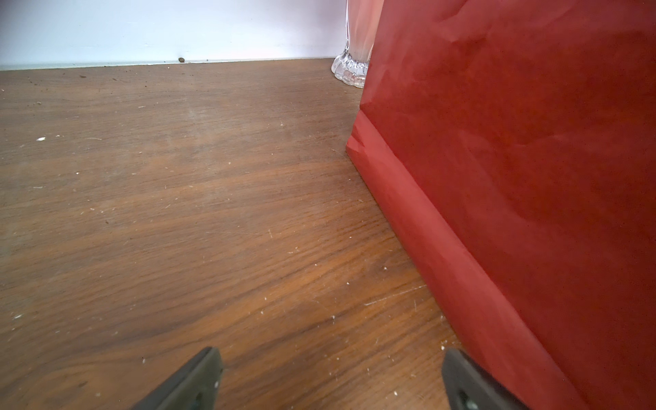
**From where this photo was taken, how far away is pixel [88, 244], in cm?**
17.1

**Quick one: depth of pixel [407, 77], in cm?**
15.7

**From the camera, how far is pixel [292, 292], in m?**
0.174

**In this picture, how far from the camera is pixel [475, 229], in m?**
0.143

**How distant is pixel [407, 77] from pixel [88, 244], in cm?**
25.8

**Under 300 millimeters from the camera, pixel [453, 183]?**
Yes

